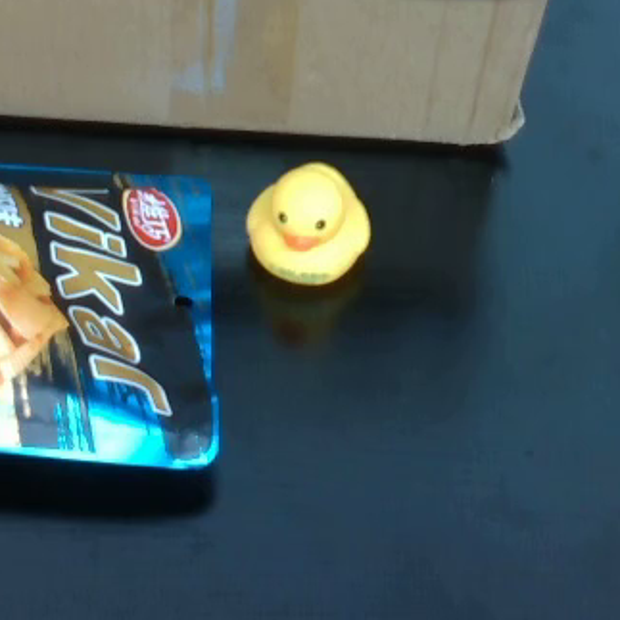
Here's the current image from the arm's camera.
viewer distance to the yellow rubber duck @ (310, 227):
42.5 cm
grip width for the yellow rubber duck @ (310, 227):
4.5 cm
